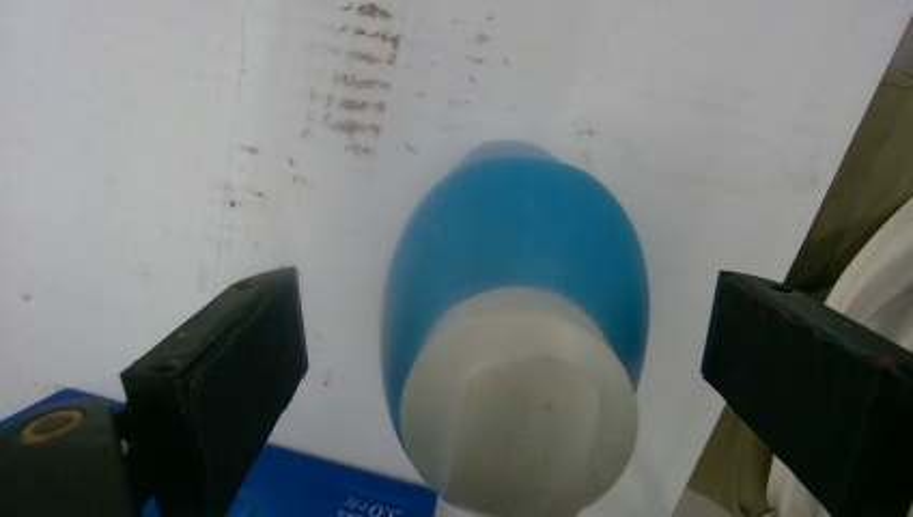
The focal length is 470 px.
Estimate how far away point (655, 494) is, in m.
0.275
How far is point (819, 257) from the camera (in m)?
0.343
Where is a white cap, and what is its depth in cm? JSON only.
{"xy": [517, 416], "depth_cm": 5.4}
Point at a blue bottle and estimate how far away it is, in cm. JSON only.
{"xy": [517, 311], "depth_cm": 6.4}
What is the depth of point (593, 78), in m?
0.228
